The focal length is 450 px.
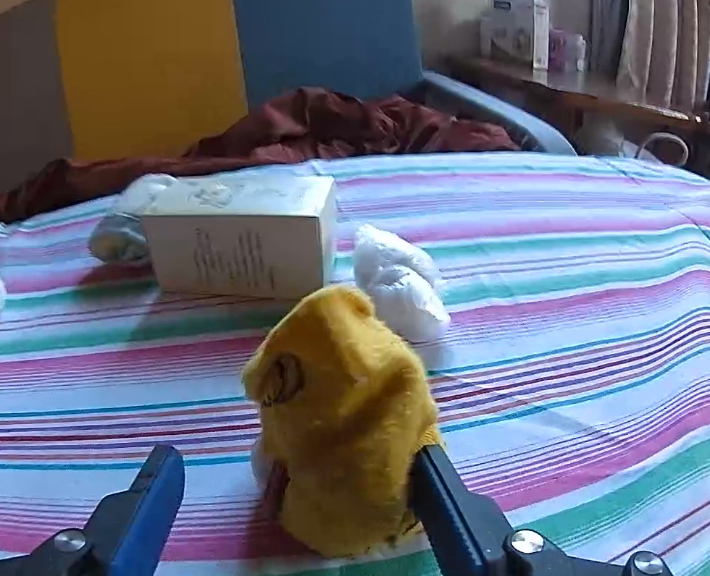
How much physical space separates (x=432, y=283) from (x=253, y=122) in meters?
0.412

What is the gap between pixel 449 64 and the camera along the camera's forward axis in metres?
1.110

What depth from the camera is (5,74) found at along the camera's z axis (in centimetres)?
65.9

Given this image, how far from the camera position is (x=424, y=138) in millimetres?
593

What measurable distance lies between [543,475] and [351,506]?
0.079 meters

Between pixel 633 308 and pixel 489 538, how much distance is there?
0.207m

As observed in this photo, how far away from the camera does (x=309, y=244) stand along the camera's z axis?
209mm

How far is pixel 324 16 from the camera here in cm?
78.0

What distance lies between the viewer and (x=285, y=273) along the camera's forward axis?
219mm

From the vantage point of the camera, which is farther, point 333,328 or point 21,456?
point 21,456

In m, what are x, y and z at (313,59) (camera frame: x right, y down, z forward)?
(-0.069, -0.459, 0.806)

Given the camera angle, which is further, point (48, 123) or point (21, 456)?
point (48, 123)

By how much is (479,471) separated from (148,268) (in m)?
0.219

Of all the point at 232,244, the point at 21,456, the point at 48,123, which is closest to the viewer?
the point at 21,456

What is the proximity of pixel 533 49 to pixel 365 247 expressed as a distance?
41.80 inches

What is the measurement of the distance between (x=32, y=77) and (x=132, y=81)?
239 millimetres

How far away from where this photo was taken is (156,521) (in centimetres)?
8.2

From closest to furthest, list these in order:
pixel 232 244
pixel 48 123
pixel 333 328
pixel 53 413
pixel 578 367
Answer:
1. pixel 333 328
2. pixel 53 413
3. pixel 578 367
4. pixel 232 244
5. pixel 48 123

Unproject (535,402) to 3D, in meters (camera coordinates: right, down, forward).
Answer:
(0.075, 0.045, 0.169)

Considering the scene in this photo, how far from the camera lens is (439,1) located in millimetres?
1068

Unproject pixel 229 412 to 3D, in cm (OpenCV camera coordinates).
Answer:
(-4.8, 4.8, 16.3)

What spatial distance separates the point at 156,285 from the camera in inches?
9.42

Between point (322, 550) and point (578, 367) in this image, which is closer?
point (322, 550)
